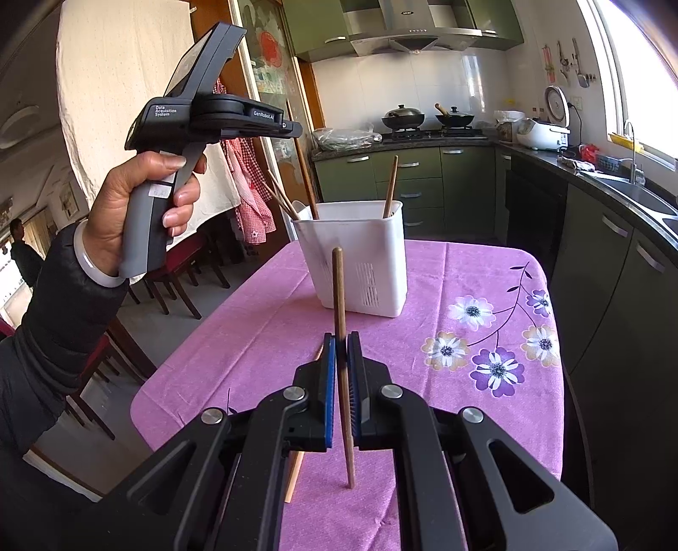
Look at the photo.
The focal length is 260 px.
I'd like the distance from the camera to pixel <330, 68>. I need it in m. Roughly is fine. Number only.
1.7
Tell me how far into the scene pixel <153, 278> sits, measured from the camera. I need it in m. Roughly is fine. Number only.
1.6
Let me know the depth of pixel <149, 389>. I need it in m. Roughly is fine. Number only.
0.3
